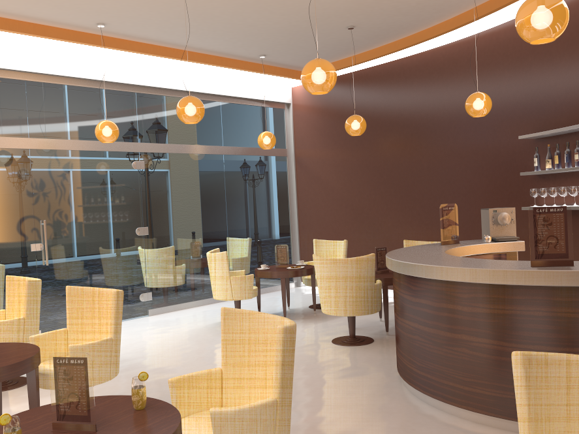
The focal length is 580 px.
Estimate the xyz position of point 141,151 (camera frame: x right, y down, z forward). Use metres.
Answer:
(-2.25, -0.99, 8.72)

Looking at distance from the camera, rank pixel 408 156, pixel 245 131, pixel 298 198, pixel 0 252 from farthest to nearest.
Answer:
1. pixel 298 198
2. pixel 245 131
3. pixel 408 156
4. pixel 0 252

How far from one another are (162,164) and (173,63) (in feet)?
5.17

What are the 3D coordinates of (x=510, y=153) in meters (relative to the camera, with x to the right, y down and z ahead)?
(2.88, -0.83, 7.60)

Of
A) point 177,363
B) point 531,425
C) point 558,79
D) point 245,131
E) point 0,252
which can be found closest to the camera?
point 531,425

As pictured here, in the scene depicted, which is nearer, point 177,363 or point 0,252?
point 177,363

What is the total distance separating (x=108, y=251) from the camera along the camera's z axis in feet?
27.3

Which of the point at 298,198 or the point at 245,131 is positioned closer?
the point at 245,131

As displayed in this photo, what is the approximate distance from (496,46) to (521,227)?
95.2 inches

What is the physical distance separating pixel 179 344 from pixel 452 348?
3671mm

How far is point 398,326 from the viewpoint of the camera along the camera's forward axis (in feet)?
16.1

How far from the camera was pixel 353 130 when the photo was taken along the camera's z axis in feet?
26.1

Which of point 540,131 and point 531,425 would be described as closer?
point 531,425

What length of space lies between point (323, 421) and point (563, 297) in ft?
6.07

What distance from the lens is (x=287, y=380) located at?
2.83 metres

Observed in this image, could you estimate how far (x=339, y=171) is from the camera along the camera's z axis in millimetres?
10268

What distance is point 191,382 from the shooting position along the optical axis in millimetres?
3218

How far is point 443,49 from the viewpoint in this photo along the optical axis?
8513 mm

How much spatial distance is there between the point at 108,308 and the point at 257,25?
15.1 feet

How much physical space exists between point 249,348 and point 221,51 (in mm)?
6549

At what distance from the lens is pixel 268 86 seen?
10548 mm

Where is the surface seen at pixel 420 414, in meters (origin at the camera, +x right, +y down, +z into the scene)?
(0.96, 1.45, 4.28)

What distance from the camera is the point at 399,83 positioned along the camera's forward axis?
9225mm
